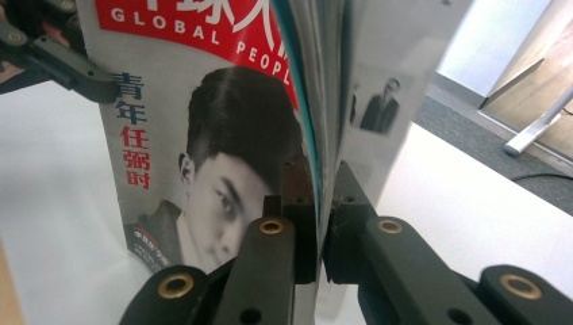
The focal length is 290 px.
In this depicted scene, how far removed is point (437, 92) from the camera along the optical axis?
5.526 ft

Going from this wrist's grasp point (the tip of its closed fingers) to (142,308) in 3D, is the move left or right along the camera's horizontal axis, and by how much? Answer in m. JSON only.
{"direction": "left", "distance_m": 0.034}

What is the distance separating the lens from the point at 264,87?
15.2cm

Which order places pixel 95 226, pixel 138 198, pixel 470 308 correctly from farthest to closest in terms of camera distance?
pixel 95 226
pixel 138 198
pixel 470 308

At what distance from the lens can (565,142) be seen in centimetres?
145.1

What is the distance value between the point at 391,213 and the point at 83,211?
34.5cm

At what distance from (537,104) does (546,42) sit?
0.342 meters

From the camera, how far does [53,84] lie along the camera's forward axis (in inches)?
18.45

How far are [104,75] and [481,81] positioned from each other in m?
1.819

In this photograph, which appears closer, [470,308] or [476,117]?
[470,308]

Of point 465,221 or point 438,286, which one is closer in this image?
point 438,286

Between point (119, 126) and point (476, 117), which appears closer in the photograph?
point (119, 126)

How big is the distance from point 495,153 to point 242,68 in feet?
5.203

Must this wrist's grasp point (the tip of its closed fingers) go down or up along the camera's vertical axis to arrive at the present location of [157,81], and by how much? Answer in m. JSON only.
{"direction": "up", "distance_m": 0.055}

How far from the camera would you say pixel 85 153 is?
14.76 inches

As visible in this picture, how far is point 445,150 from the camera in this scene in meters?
0.419

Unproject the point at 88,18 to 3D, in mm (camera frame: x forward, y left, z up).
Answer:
(154, 104, 76)

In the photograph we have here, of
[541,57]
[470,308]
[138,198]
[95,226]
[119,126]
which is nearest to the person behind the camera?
[470,308]

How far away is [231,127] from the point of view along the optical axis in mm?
160

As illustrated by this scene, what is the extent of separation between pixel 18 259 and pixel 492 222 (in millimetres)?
502

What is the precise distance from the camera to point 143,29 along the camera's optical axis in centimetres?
15.4

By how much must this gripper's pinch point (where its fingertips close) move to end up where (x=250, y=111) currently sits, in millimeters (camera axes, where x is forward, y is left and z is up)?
(43, 27, 35)

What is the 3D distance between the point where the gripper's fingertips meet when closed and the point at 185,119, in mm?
98

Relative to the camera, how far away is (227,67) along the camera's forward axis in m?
0.154

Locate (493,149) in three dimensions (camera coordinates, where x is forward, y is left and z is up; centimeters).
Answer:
(139.1, -99.7, 6.5)

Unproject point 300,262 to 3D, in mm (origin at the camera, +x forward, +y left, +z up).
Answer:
(83, -4, -28)

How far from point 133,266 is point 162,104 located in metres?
0.187
